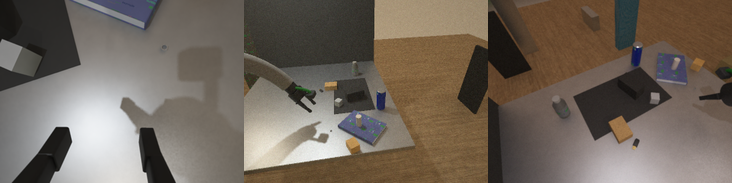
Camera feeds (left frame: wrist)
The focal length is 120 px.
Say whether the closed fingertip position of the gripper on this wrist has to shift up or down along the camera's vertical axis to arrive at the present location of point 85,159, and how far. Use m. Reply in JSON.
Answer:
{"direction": "down", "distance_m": 0.071}

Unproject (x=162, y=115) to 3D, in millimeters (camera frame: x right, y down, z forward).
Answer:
(58, 36, 180)

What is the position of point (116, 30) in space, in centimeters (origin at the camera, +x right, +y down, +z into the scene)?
(-0.9, -10.0, 20.1)

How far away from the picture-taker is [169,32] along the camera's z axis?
19.1cm

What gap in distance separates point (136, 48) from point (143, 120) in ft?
0.365

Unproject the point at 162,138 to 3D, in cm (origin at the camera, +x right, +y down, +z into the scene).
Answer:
(5.8, 6.7, 17.7)

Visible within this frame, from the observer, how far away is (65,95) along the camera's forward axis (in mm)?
200

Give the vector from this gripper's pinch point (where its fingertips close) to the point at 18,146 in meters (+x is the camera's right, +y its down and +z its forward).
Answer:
(-0.156, 0.058, 0.110)

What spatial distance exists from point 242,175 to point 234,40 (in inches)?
7.25

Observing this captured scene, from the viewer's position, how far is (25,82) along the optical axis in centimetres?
21.0

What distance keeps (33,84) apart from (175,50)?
0.237 metres

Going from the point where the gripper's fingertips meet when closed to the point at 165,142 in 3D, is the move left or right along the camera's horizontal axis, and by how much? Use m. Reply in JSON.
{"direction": "right", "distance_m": 0.075}

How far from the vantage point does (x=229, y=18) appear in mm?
182

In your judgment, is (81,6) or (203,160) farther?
(81,6)

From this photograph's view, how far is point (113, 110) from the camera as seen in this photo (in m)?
0.189

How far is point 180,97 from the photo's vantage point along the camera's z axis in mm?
179

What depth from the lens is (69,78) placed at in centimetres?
20.2

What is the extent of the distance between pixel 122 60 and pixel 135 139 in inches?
4.76

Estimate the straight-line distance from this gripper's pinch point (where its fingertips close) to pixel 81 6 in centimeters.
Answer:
22.4

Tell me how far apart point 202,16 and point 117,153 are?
242 millimetres

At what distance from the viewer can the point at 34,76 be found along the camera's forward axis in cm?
20.9

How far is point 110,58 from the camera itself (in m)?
0.198

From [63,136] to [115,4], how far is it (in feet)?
0.631
